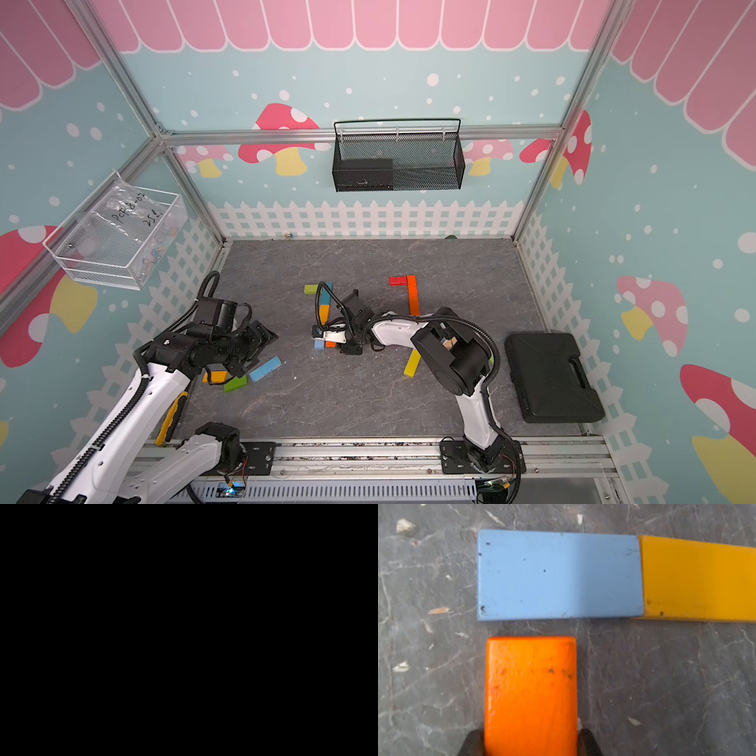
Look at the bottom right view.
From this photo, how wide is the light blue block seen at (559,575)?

2.8 cm

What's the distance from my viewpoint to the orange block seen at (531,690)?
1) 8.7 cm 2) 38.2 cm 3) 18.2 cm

1)

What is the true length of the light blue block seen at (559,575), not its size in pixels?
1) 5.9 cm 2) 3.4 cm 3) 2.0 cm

1)

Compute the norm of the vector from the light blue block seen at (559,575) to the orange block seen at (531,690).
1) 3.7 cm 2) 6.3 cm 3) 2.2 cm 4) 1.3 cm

1)

